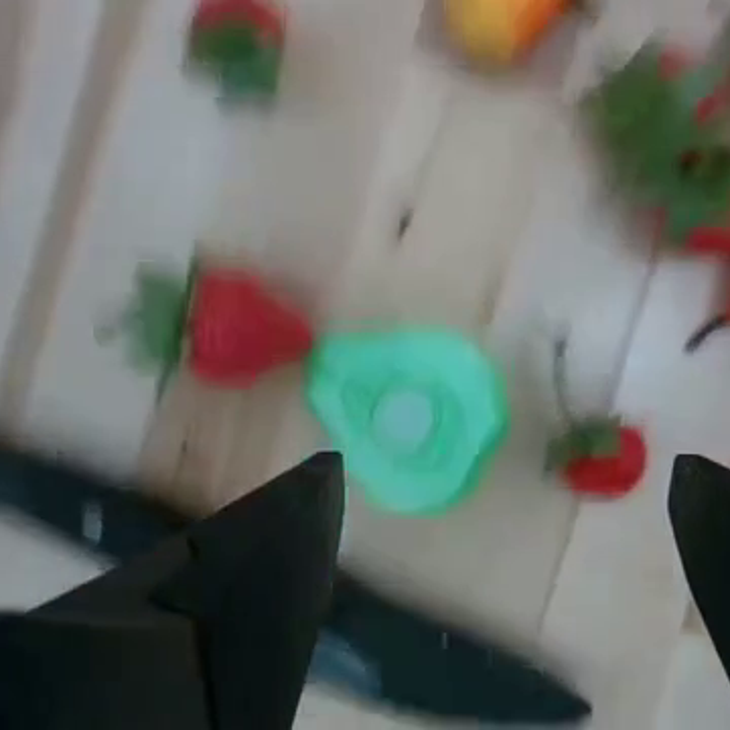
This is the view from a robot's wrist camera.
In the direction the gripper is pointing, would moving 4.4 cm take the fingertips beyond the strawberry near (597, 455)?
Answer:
Nope.
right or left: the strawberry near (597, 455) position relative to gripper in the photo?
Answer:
Right.
